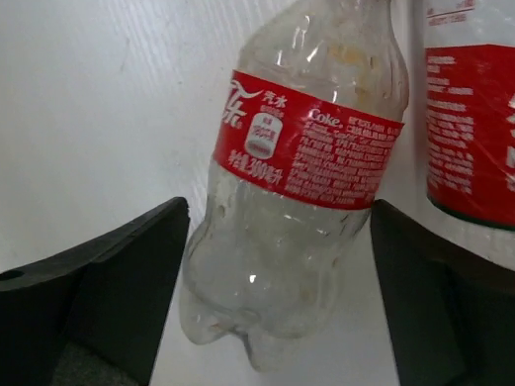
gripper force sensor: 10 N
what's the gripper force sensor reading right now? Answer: the gripper force sensor reads 10 N.
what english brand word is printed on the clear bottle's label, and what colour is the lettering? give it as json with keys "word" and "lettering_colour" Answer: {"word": "Coke", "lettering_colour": "white"}
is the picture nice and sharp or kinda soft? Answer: it's kinda soft, with the small print looking blurry.
So is the red-capped Coke bottle @ (299,190) closer to the fingertips, or the point @ (511,111)? Answer: The red-capped Coke bottle.
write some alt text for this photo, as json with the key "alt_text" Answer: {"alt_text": "a clear plastic bottle with a red label lying on a pale surface between two dark gripper fingers, with another red item partly in view on the right"}
